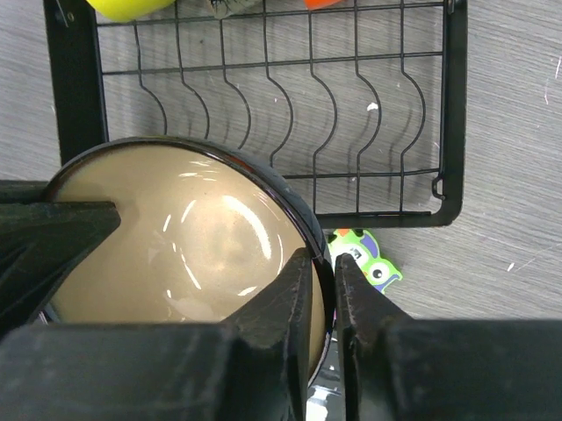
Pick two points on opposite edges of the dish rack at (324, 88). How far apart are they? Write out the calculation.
Real span: about 28.8 cm
Opposite edges: (56, 114), (464, 114)
Span in pixels = 464 - 56 = 408 px
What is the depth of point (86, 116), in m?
0.291
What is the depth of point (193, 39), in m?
0.319
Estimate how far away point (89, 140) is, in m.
0.295
